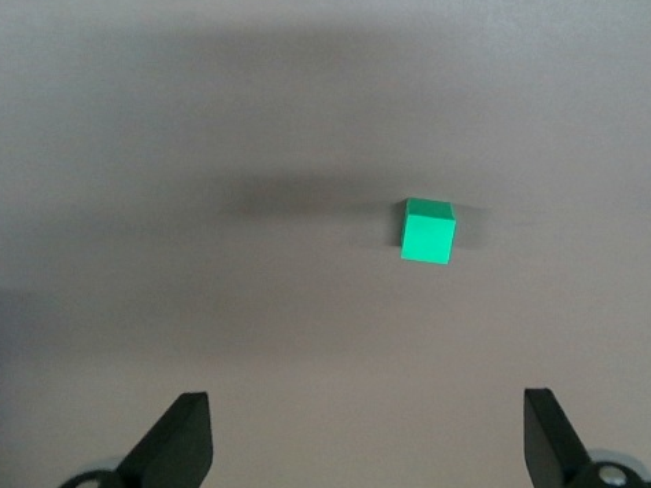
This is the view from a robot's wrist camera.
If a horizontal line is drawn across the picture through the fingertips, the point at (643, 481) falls below it.
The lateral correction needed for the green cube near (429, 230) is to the right.
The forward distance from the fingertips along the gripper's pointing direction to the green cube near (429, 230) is 226 mm.
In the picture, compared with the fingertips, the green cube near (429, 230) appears higher.
